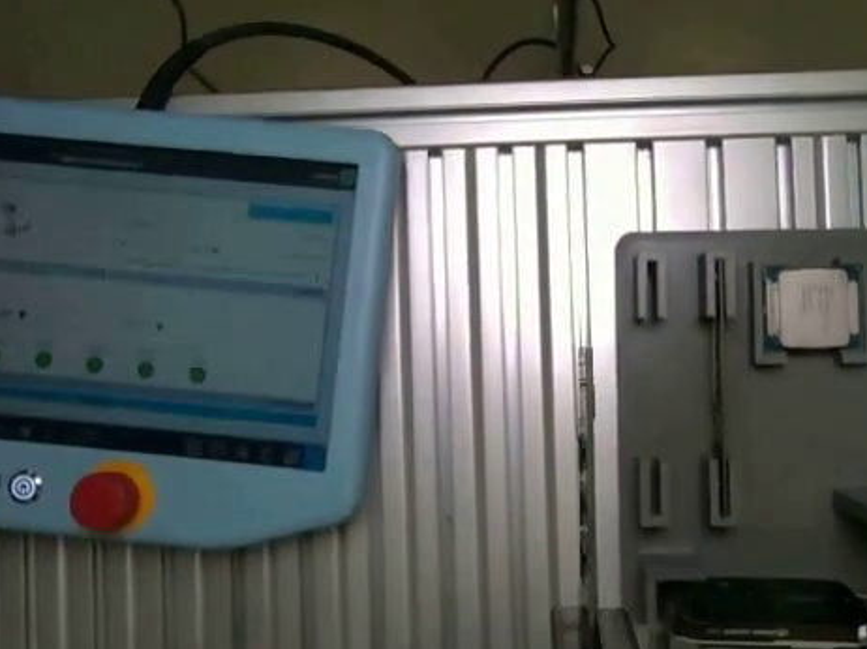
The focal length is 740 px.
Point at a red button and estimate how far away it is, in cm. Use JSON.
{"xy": [106, 501], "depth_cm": 36.0}
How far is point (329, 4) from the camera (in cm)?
130.7
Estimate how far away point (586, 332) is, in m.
0.419
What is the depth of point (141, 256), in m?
0.394
